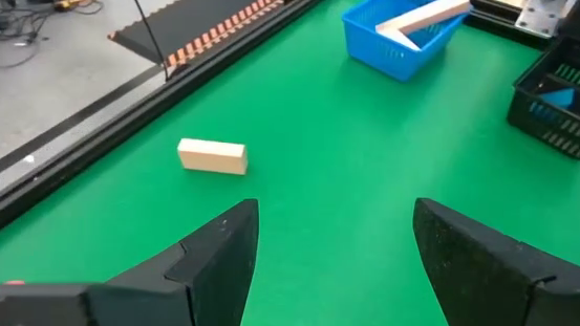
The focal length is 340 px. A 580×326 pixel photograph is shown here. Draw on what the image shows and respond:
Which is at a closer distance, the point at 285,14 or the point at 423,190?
the point at 423,190

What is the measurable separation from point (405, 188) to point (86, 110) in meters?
1.678

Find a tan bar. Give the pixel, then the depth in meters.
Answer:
(423, 18), 0.433 meters

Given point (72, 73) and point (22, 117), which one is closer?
point (22, 117)

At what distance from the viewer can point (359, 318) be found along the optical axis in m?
0.256

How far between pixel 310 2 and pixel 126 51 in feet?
5.546

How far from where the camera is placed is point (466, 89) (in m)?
0.415

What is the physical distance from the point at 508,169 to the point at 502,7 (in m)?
0.316

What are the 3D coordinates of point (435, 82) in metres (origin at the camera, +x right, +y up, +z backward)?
(0.187, 0.103, -0.424)

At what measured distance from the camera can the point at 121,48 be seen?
75.26 inches

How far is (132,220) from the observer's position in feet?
1.013

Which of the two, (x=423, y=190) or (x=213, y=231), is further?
(x=423, y=190)

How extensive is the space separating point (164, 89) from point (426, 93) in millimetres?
314

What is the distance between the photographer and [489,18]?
0.489 m

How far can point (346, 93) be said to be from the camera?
412 millimetres

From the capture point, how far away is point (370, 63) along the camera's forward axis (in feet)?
1.421

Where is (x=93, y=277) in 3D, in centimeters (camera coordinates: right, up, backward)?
(-15.6, -9.1, -27.7)

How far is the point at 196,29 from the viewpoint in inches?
78.39
